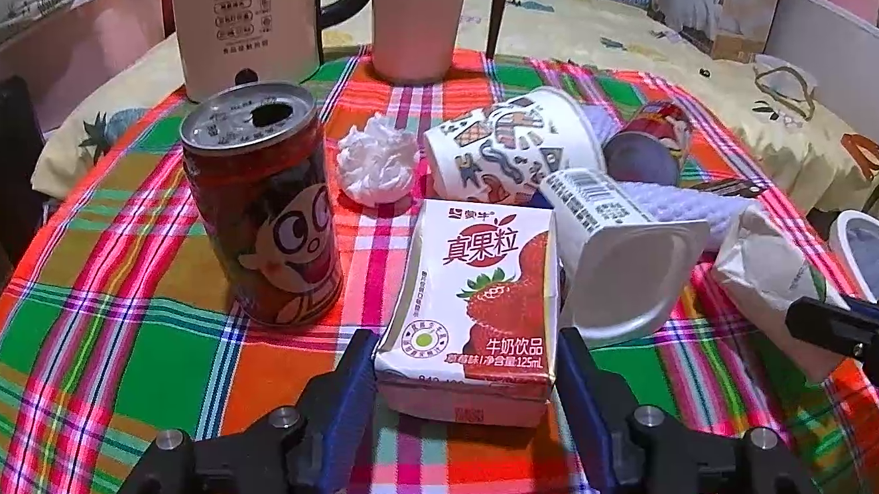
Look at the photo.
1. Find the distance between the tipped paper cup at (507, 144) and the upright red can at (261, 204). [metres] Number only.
0.120
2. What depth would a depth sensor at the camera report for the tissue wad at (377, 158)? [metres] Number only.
0.196
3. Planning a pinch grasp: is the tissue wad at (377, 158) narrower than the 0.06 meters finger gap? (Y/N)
Y.
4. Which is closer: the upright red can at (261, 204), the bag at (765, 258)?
upright red can
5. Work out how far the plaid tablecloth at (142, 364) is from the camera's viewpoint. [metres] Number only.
0.123
